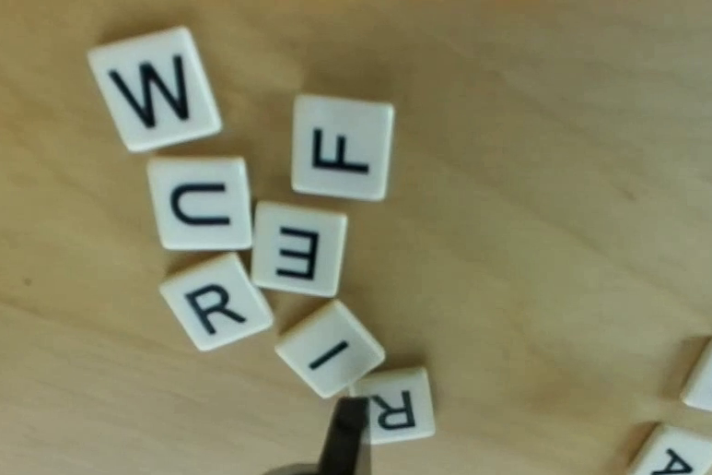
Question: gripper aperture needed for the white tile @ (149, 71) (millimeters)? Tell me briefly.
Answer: 19 mm or so.

